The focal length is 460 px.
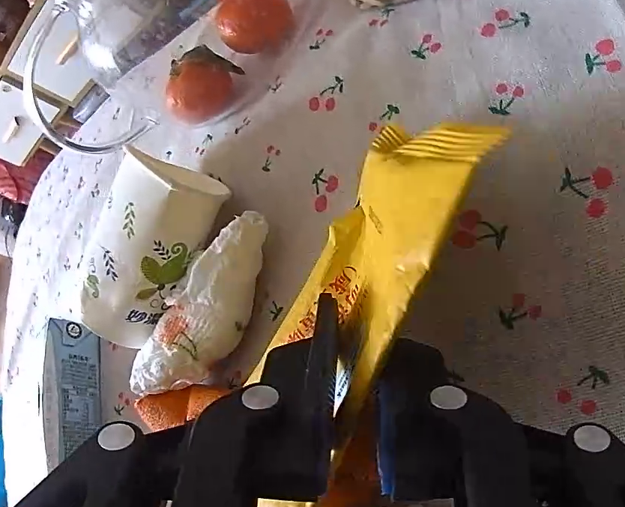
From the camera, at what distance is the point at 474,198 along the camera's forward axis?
5.24 inches

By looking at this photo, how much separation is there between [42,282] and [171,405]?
264 millimetres

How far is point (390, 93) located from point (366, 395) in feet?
0.38

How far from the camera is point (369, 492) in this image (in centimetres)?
11.7

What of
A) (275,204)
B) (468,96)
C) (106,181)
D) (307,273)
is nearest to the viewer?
(468,96)

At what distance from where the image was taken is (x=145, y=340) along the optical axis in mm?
193

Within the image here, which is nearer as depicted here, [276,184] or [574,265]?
[574,265]

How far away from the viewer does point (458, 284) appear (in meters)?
0.13

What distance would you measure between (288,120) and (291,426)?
149mm

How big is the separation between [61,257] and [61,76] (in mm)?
777

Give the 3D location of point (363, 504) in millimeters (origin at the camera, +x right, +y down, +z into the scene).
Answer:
(13, 71, 116)

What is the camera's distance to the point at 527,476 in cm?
5.9

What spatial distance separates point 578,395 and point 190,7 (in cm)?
21.4

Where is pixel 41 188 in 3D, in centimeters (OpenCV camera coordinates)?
(-31.6, -6.5, 46.8)

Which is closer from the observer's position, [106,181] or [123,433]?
[123,433]

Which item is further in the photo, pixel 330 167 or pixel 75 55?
pixel 75 55

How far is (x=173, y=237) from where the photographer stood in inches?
6.87

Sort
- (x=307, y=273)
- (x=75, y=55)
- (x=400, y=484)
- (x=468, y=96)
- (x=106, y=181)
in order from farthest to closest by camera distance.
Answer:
1. (x=75, y=55)
2. (x=106, y=181)
3. (x=307, y=273)
4. (x=468, y=96)
5. (x=400, y=484)

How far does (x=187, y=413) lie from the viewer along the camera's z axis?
6.91 inches

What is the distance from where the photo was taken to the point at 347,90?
17.9 centimetres

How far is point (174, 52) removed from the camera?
20.6 centimetres

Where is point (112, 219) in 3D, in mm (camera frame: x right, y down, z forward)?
(-83, -12, 179)

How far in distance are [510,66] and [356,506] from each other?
14.4 centimetres
